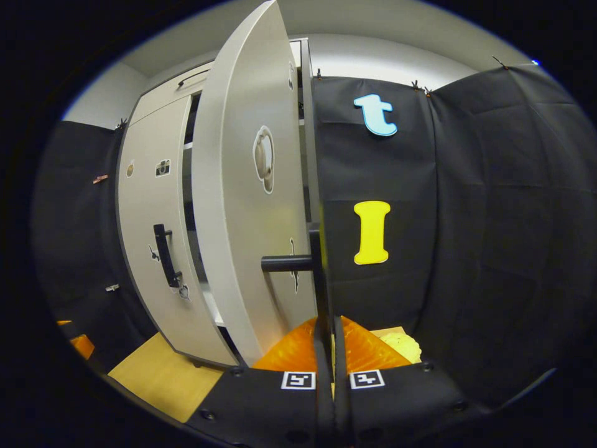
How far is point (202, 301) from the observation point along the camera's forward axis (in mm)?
375

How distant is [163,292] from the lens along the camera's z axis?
38.8 centimetres

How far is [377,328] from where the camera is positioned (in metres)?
0.94

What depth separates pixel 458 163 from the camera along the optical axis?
2.208 feet

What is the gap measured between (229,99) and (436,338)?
4.484 feet

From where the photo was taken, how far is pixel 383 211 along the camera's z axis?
2.788 feet

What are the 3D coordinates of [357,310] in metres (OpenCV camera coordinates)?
(0.297, 0.515, 0.926)

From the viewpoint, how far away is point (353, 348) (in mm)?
81

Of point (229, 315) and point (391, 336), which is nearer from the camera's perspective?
point (229, 315)

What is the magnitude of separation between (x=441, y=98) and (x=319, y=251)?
1221mm

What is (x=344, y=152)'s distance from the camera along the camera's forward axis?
82.4 centimetres

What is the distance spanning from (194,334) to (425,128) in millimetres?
1353

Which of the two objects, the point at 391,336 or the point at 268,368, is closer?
the point at 268,368

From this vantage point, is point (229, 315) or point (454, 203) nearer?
point (229, 315)

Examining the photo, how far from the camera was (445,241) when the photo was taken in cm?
79.6

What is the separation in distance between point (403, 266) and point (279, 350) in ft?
3.19

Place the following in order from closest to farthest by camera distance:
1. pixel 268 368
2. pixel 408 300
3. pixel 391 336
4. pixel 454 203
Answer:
pixel 268 368
pixel 391 336
pixel 454 203
pixel 408 300

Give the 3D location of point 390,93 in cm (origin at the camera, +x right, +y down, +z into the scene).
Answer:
(45.3, -79.7, 76.1)

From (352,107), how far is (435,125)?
0.47 metres

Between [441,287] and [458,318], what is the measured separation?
229mm

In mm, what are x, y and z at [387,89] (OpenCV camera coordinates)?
(439, -830, 757)

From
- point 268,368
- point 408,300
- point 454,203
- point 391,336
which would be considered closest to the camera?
point 268,368

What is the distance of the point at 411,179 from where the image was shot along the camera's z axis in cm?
82.1
